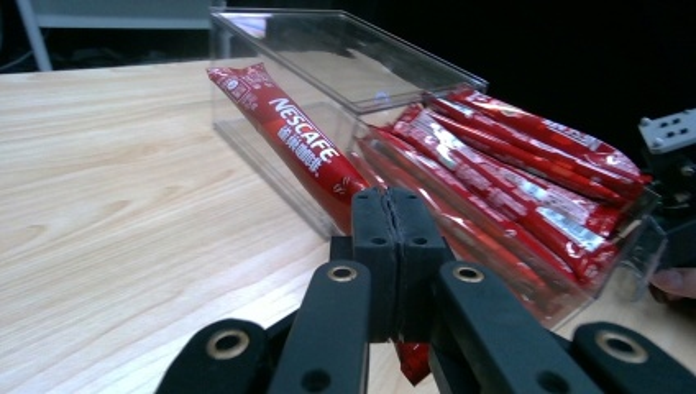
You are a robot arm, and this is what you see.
depth from camera for the spot at 391,184
Report lengths in mm. Leave out the unit.

218

Depth reading at the spot at 401,169 in mm? Leave out the unit.

212

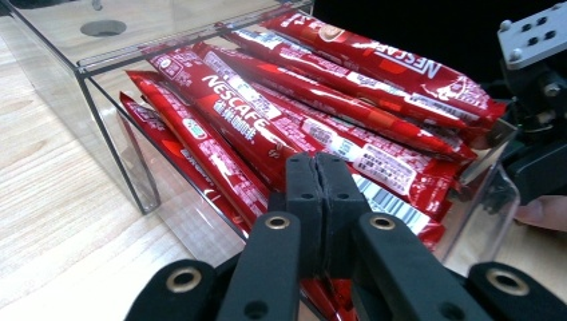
depth from camera for the spot at 106,126
Report lengths in mm. Leave out the unit.

135

Depth reading at the spot at 460,127 in mm? Leave out the unit.

125

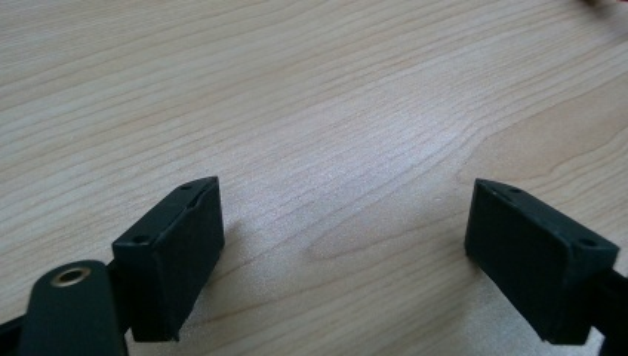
depth from camera for the spot at 505,252
Report lengths in mm. Leave out the unit.

75

Depth reading at the spot at 97,60 in mm? Leave out the unit.

141

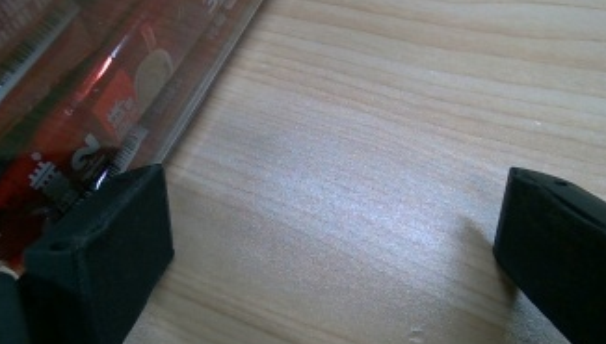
depth from camera for the spot at 467,201
Report lengths in mm. Leave out the unit.

107

Depth reading at the spot at 521,93 in mm? Leave out the unit.

123

